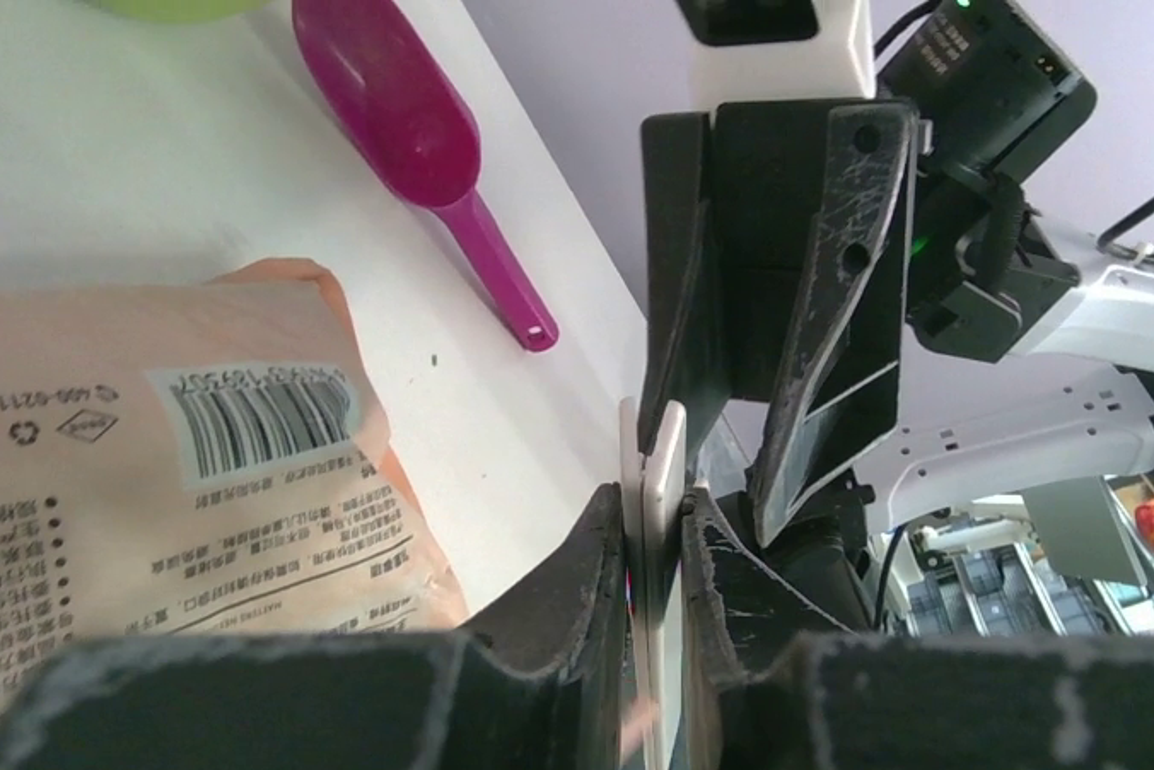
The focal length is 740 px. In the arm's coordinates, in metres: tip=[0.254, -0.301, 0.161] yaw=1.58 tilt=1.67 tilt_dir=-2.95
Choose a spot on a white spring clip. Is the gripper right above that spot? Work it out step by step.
White spring clip: pixel (659, 564)
Going straight down, the gripper lands at: (154, 701)
Offset right in the image ≈ 0.006 m
Offset up in the image ≈ -0.012 m (as if seen from straight overhead; perspective puts the point's pixel above the landing spot)
Image right, in the arm's axes = (cos(yaw), sin(yaw)) = (cos(1.58), sin(1.58)) = (-0.009, 1.000)
Image up, in the arm's axes = (-sin(yaw), cos(yaw)) = (-1.000, -0.009)
Move = offset right × image right + offset up × image up = 0.006 × (-0.009, 1.000) + (-0.012) × (-1.000, -0.009) = (0.012, 0.006) m
Target = tip + move = (0.254, -0.301) + (0.012, 0.006) = (0.266, -0.295) m
Distance to move = √(0.012² + 0.006²) = 0.013 m
Lined up (within 0.02 m)? 0.013 < 0.02, so yes
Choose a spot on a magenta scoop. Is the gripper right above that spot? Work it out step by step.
Magenta scoop: pixel (396, 103)
Going straight down, the gripper lands at: (154, 701)
Offset right in the image ≈ -0.065 m (as if seen from straight overhead; perspective puts the point's pixel right of the landing spot)
Offset up in the image ≈ 0.286 m
Image right, in the arm's axes = (cos(yaw), sin(yaw)) = (cos(1.58), sin(1.58)) = (-0.009, 1.000)
Image up, in the arm's axes = (-sin(yaw), cos(yaw)) = (-1.000, -0.009)
Move = offset right × image right + offset up × image up = -0.065 × (-0.009, 1.000) + 0.286 × (-1.000, -0.009) = (-0.285, -0.068) m
Target = tip + move = (0.254, -0.301) + (-0.285, -0.068) = (-0.031, -0.369) m
Distance to move = √((-0.285)² + (-0.068)²) = 0.293 m
Lined up (within 0.02 m)? 0.293 ≥ 0.02, so no
